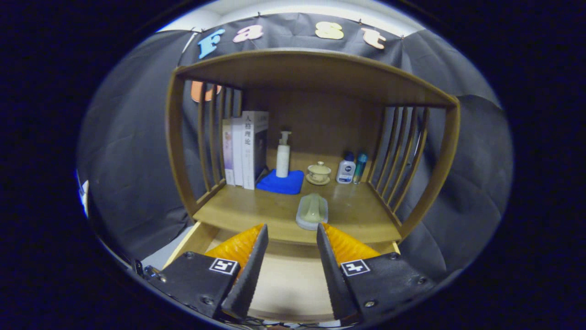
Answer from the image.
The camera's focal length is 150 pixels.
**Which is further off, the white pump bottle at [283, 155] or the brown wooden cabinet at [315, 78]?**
the white pump bottle

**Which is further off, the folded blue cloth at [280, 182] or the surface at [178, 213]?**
the surface at [178, 213]

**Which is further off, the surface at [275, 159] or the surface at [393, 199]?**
the surface at [275, 159]

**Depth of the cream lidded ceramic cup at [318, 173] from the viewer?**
49 cm

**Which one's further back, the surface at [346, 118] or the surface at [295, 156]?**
the surface at [295, 156]

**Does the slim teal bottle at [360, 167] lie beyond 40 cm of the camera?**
yes

